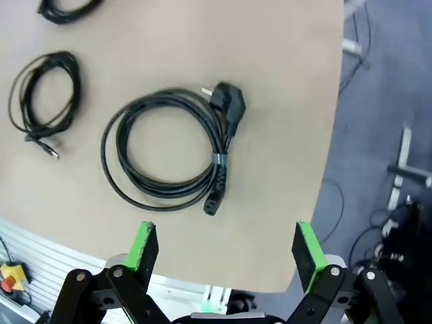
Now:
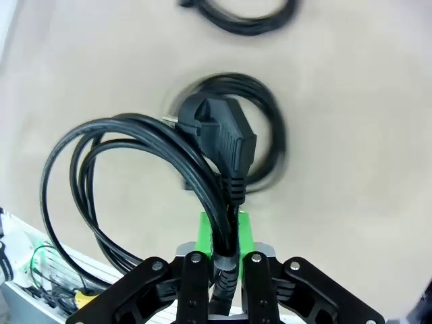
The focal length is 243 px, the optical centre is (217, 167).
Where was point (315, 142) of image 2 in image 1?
[105, 89]
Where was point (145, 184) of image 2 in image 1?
[11, 142]
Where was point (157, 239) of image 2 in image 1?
[20, 187]
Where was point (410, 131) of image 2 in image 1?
[205, 64]
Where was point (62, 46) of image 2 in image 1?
out of view
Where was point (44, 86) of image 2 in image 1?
out of view
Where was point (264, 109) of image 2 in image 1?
[69, 71]
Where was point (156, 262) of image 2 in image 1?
on the gripper
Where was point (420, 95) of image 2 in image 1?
[217, 28]
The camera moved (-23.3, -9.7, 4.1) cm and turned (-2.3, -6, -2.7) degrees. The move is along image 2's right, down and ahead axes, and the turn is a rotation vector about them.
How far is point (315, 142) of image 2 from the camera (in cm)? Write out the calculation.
Match in image 1: (105, 89)
Lens distortion: too large to triangulate
Depth by eye ≈ 27.0 cm
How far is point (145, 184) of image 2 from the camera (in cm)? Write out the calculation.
Match in image 1: (11, 142)
Lens distortion: too large to triangulate
Depth by eye ≈ 31.4 cm
